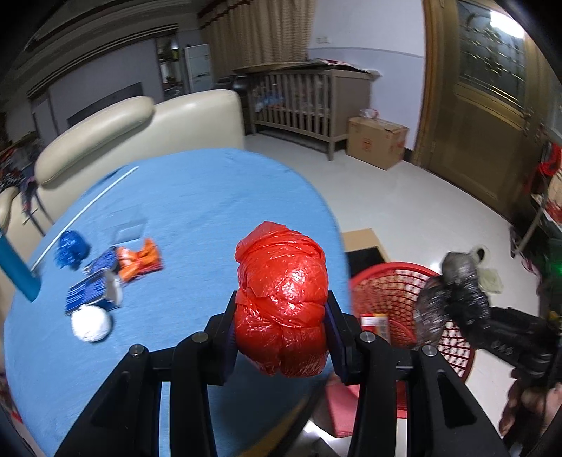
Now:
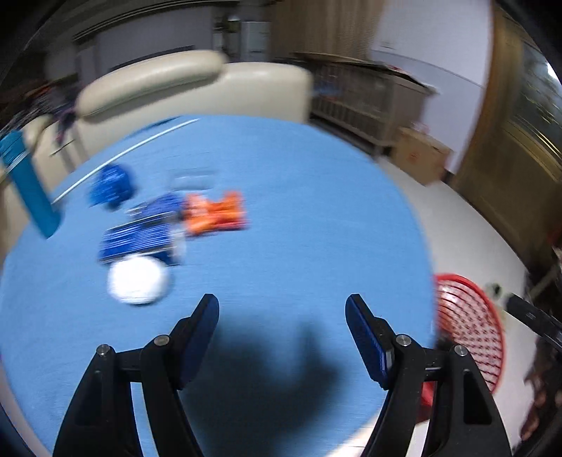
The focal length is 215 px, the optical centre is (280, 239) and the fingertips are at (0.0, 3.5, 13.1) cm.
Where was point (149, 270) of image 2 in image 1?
[96, 315]
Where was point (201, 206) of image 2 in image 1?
[126, 257]
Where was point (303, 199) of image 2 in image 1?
[216, 228]
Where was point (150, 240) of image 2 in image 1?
[94, 292]
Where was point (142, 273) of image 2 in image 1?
[90, 318]
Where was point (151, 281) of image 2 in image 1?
[96, 322]
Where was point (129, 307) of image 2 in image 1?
[90, 344]
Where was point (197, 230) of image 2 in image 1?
[127, 277]
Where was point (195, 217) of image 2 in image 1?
[125, 266]
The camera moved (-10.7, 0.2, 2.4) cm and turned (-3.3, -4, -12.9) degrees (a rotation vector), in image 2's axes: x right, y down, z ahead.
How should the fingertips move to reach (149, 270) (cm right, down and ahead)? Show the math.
Match in image 1: (96, 315)
Lens distortion: too large to triangulate
Depth by eye ≈ 17.3 cm
Right of the camera ≈ -12.2 cm
Down from the camera ≈ 2.9 cm
From the fingertips = (right, down, depth) − fingertips = (-12.2, 2.9, 17.3) − (0.0, 3.5, 13.1) = (-12.2, -0.6, 4.2) cm
Between the fingers? no
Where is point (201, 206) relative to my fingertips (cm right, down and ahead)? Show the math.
Match in image 1: (126, 257)
Lens distortion: too large to triangulate
Depth by eye ≈ 24.5 cm
Right of the camera ≈ -9.5 cm
Down from the camera ≈ -4.0 cm
From the fingertips = (right, down, depth) − fingertips = (-9.5, -4.0, 24.5) − (0.0, 3.5, 13.1) = (-9.5, -7.5, 11.4) cm
Between the fingers? no
